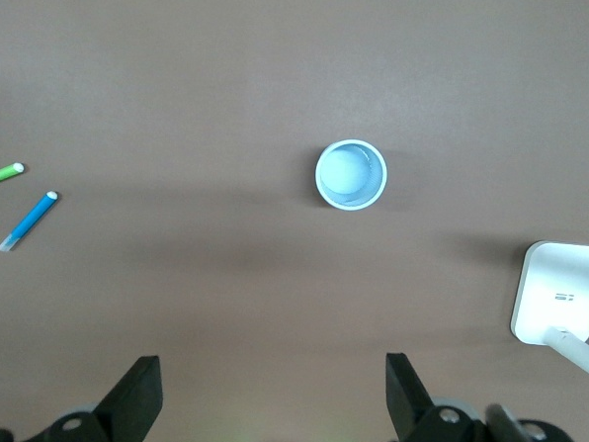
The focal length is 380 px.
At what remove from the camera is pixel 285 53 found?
0.549m

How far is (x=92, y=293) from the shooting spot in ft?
2.080

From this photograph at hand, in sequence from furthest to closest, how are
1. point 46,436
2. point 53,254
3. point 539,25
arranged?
point 53,254 → point 539,25 → point 46,436

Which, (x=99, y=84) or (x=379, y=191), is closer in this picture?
(x=379, y=191)

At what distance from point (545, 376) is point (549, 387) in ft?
0.076

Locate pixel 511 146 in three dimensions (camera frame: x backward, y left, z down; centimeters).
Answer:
(-56.2, -32.3, -11.0)

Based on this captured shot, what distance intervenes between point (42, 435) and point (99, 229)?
0.565 m

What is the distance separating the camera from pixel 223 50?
55.2cm

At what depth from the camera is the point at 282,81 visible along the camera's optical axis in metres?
0.557

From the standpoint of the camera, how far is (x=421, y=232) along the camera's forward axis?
1.947ft

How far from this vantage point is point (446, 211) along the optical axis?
0.585 m

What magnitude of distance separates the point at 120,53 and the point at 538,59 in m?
0.604

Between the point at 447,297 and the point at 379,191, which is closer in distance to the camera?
the point at 379,191

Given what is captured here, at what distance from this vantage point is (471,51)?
1.766ft

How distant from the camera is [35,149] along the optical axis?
590 millimetres

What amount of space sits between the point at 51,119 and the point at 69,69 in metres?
0.079

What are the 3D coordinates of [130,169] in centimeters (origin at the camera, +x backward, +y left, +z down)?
(-59.1, 25.2, -7.9)
